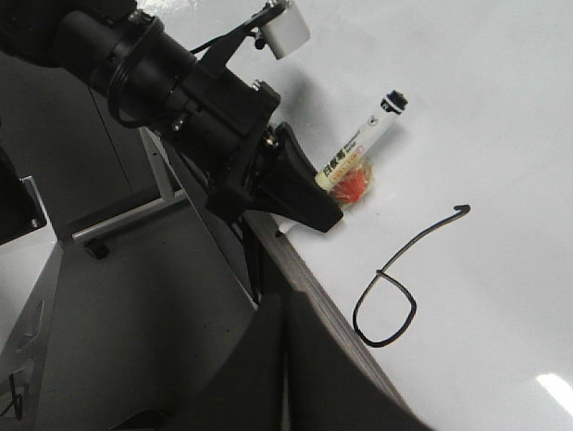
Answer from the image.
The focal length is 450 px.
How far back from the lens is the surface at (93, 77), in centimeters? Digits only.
27.8
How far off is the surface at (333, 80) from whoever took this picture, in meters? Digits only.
0.369
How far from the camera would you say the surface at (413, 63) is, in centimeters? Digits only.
32.9
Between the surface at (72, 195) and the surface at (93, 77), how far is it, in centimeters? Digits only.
108.4
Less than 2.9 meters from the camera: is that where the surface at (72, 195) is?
yes
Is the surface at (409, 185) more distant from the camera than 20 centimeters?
yes
